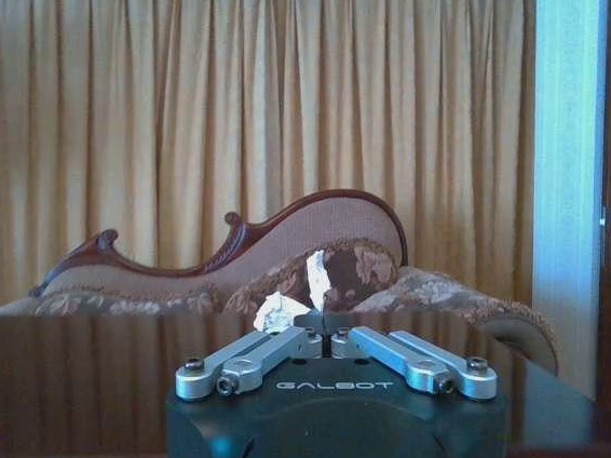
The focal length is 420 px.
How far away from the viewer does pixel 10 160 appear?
2346 millimetres

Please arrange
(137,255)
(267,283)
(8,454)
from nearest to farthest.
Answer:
(8,454)
(267,283)
(137,255)

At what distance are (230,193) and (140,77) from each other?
0.84 m

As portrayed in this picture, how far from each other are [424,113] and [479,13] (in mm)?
711

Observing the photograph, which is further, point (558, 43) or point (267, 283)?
point (558, 43)

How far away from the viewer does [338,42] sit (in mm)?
2501

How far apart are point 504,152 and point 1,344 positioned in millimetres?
2689

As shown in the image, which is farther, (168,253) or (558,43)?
(168,253)

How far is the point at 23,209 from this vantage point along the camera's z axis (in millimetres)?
2370

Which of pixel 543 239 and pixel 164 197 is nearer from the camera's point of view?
pixel 543 239

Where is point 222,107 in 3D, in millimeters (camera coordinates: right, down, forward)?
(-479, -706, 2437)

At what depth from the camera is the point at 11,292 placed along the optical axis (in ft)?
7.79

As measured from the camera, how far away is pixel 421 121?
2.55m

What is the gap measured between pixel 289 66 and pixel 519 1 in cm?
147.8

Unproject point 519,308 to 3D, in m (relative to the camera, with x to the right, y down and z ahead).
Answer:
(0.581, 0.215, 1.151)

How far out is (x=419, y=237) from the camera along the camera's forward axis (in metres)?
2.58

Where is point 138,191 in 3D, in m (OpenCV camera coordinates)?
(-0.958, -0.215, 2.409)

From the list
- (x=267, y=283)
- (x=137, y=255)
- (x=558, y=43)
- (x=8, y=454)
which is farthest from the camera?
(x=137, y=255)

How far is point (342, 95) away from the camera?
2.52 meters

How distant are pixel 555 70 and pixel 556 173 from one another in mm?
492

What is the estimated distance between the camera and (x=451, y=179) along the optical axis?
102.96 inches

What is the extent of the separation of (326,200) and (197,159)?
904 mm

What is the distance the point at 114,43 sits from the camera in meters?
2.37
